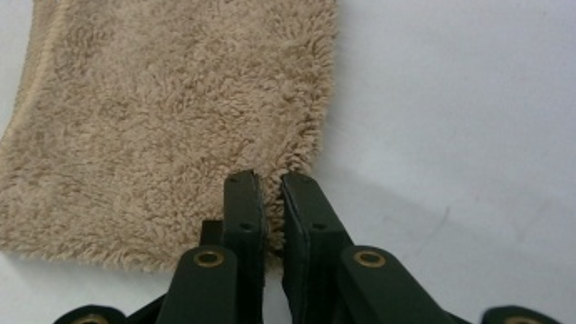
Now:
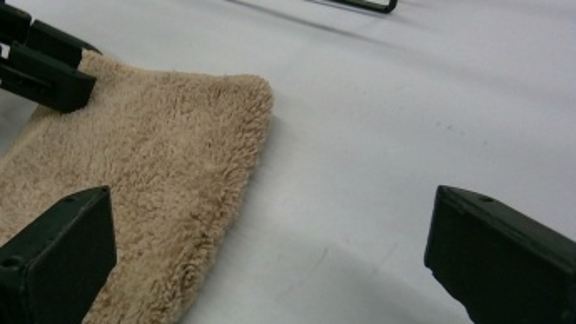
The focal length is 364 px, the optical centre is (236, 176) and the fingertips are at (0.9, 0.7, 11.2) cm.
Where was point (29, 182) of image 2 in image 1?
[69, 127]
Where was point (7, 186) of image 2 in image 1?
[44, 136]
